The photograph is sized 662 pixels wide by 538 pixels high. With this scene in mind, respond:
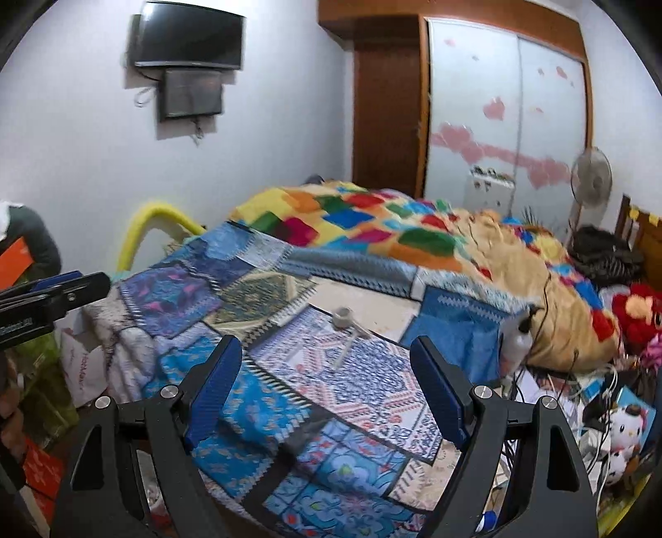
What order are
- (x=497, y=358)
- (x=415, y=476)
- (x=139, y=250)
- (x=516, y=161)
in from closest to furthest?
(x=415, y=476) < (x=497, y=358) < (x=139, y=250) < (x=516, y=161)

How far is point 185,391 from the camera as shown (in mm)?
73

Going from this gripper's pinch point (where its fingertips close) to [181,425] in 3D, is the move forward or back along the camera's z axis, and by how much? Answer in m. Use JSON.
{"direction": "back", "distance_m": 0.068}

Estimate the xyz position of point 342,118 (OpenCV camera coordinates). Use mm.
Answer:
(220, -1781, 2518)

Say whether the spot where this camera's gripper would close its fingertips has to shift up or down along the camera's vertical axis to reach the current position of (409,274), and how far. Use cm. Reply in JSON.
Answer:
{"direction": "up", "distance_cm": 3.6}

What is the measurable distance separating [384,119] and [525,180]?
5.298 feet

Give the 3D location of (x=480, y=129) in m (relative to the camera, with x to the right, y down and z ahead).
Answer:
(1.249, -1.149, 1.503)

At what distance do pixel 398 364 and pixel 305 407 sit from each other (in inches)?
6.24

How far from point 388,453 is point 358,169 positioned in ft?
9.795

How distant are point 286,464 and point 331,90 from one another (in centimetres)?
288.9

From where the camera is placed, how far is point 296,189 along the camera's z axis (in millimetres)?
1004

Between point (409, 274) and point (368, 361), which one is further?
point (409, 274)

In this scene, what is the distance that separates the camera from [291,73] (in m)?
1.613

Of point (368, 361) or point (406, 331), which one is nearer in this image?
point (368, 361)

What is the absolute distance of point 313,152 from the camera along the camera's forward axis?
2258mm

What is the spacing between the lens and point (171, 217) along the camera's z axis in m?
1.156

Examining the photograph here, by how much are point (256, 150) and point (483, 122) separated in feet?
5.838

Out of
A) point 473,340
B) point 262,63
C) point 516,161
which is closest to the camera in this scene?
point 473,340

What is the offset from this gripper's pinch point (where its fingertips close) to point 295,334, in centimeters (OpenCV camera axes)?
(-5.0, 6.9, 30.6)

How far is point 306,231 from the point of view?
80.4cm

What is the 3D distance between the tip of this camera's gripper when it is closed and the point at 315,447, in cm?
21.9

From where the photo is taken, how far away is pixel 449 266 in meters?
0.544

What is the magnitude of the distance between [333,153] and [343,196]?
180.7 centimetres

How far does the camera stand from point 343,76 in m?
2.268

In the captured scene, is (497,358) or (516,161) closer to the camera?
(497,358)

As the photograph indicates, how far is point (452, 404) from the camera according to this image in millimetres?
68

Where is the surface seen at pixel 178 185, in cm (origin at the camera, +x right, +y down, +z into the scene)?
(-80.3, -49.1, 118.8)
